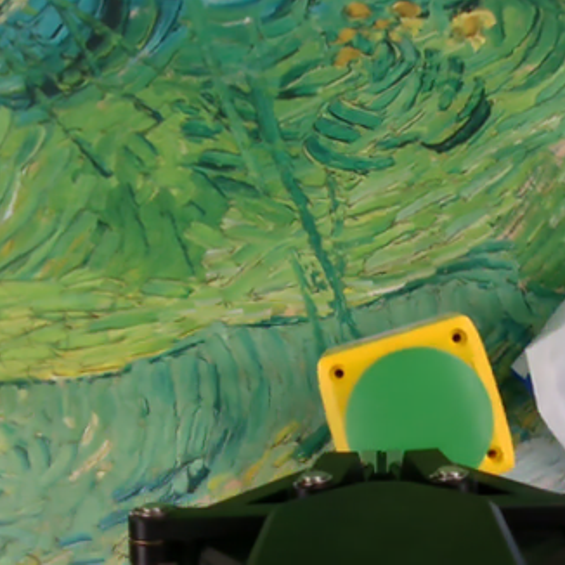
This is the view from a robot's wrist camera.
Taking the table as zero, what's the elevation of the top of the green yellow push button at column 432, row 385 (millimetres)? It reaches 80 mm.
